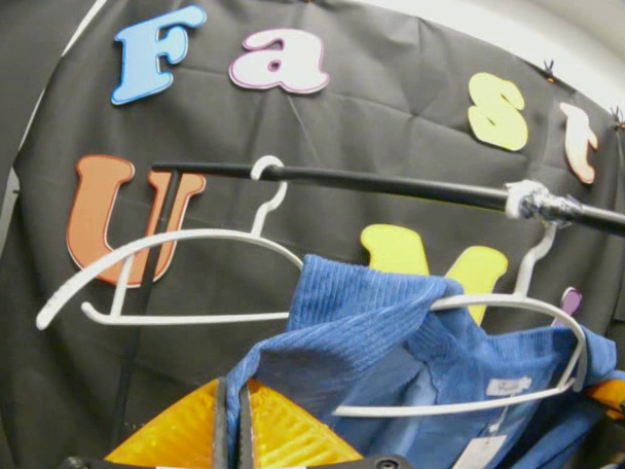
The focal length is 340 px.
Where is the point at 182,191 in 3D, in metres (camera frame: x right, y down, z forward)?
(-0.252, -0.097, 0.603)

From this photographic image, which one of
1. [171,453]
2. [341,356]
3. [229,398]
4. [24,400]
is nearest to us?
[171,453]

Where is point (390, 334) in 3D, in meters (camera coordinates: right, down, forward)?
(0.039, 0.053, 0.148)

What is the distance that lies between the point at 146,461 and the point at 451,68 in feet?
2.959

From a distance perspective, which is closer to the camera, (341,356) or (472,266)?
(341,356)

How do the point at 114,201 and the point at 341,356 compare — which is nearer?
the point at 341,356

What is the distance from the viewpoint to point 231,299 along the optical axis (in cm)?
57.9

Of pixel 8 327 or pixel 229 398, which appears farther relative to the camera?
pixel 8 327

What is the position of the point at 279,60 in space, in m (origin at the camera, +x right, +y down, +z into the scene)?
(-0.051, -0.436, 0.631)

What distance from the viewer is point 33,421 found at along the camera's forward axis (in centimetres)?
51.0

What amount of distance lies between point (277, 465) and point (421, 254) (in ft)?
1.861

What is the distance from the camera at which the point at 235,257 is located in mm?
594

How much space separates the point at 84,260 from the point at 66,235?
85 millimetres

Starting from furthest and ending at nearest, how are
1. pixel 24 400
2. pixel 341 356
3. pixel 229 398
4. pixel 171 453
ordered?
1. pixel 24 400
2. pixel 341 356
3. pixel 229 398
4. pixel 171 453

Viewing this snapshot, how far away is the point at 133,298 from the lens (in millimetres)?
559

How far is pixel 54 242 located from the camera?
1.821 ft

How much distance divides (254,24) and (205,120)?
31.9 centimetres

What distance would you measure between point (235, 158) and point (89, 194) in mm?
329

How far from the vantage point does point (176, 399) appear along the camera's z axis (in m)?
0.531

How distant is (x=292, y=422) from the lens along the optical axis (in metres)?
0.101

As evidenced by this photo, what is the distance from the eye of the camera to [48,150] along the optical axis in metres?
0.552

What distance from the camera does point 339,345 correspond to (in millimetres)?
137

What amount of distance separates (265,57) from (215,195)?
14.80 inches
